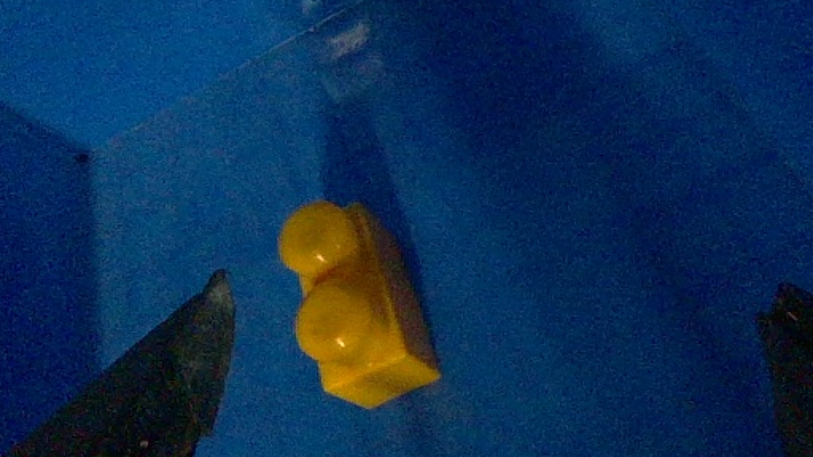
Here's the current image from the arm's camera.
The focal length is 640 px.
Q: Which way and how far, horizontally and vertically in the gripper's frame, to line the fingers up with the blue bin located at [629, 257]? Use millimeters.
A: 68 right / 85 down
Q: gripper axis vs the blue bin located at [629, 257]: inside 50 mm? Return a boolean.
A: False
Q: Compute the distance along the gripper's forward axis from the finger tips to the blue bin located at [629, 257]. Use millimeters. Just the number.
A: 124
